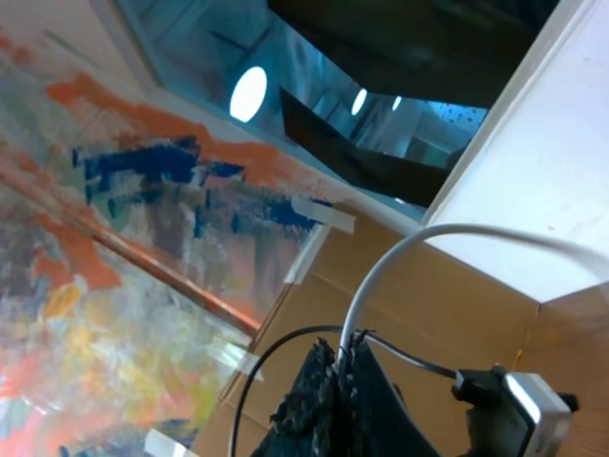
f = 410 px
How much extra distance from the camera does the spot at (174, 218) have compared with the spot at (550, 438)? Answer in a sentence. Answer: The camera's distance to the spot at (174, 218) is greater than its distance to the spot at (550, 438) by 36.0 inches.
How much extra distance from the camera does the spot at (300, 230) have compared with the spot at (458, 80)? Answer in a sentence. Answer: The camera's distance to the spot at (300, 230) is greater than its distance to the spot at (458, 80) by 7.6 inches.
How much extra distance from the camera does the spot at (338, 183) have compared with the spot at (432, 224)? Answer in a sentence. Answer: The camera's distance to the spot at (338, 183) is greater than its distance to the spot at (432, 224) by 6.3 inches.
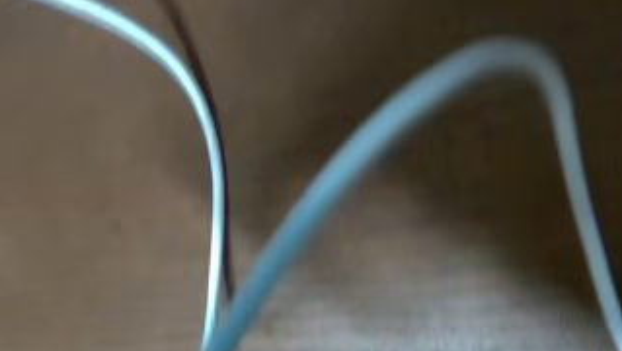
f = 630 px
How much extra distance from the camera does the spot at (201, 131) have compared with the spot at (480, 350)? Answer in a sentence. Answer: The camera's distance to the spot at (201, 131) is greater than its distance to the spot at (480, 350) by 0.9 inches.
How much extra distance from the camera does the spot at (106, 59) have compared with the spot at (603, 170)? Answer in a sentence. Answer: The camera's distance to the spot at (106, 59) is greater than its distance to the spot at (603, 170) by 1.5 inches.
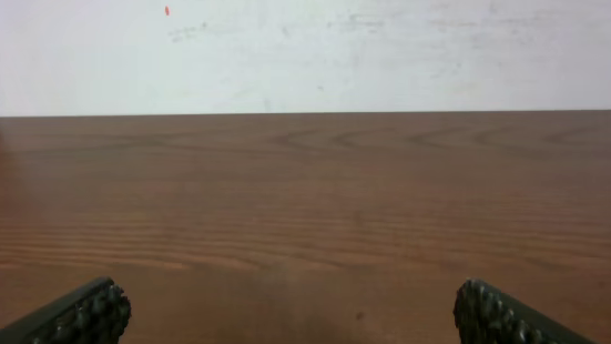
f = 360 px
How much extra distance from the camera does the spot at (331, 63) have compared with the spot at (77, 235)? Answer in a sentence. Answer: The camera's distance to the spot at (331, 63) is greater than its distance to the spot at (77, 235) by 8.4 inches.
